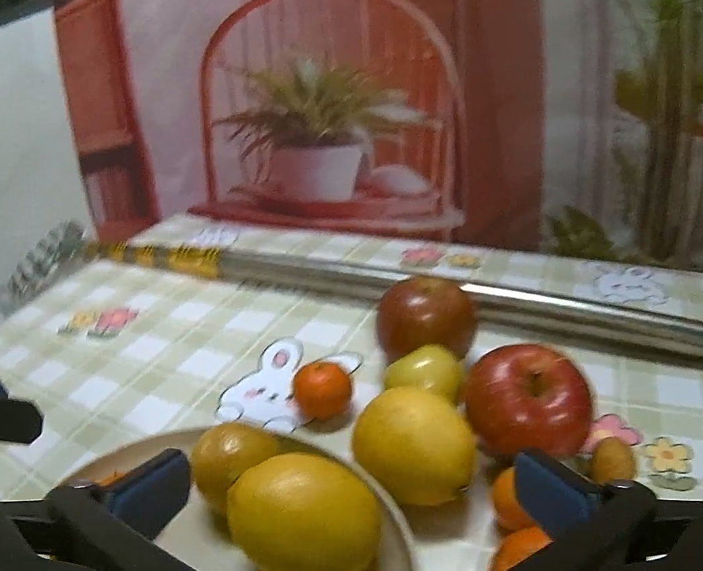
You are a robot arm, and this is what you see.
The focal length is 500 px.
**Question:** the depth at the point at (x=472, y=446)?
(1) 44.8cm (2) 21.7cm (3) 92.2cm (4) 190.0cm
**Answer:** (2) 21.7cm

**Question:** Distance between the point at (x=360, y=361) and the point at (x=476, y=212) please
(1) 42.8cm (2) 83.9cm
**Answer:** (1) 42.8cm

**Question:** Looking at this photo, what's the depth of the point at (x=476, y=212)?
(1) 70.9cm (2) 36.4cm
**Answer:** (1) 70.9cm

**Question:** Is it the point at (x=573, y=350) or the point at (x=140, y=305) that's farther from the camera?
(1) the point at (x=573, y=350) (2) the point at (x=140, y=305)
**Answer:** (2) the point at (x=140, y=305)

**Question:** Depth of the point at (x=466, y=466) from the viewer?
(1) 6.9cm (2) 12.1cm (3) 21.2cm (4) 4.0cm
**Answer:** (3) 21.2cm

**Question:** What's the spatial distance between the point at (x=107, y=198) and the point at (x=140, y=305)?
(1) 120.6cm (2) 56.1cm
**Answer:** (2) 56.1cm

